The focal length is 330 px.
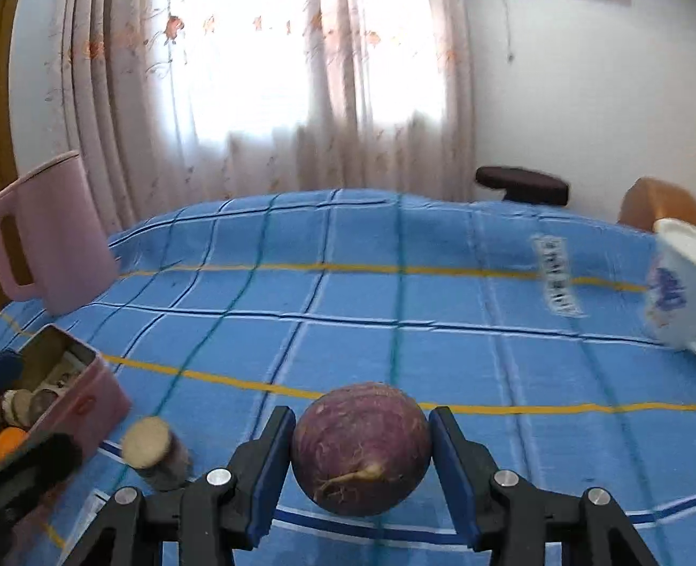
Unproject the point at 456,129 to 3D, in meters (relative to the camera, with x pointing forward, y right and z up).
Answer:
(1.969, 0.710, 1.064)

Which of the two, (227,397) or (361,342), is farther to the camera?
(361,342)

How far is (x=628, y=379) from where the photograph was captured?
0.166m

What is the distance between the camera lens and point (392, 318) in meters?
0.257

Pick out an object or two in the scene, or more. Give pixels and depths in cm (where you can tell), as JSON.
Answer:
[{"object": "purple fruit", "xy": [363, 450], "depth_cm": 8.4}, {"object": "small cut stub", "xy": [150, 444], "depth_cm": 13.3}, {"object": "tablecloth", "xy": [463, 292], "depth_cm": 27.7}, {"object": "pink tin", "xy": [84, 410], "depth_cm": 15.3}, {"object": "white mug", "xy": [687, 292]}, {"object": "pink jug", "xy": [49, 233]}]

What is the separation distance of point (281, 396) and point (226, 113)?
45.72 inches

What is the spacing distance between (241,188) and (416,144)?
3.740ft

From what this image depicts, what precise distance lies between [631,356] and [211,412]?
1.045 feet

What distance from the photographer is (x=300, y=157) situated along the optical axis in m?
1.323

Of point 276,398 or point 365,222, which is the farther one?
point 365,222

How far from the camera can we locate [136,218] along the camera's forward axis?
36.03 inches

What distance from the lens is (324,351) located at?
23.0cm

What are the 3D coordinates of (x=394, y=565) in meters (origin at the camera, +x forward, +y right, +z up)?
(0.099, 0.019, -0.118)

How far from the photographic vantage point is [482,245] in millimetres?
301

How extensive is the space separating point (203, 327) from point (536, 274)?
0.314 metres

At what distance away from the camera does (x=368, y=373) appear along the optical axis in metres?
0.207

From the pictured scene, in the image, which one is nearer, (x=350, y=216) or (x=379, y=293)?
(x=379, y=293)

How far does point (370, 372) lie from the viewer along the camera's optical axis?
0.682 feet
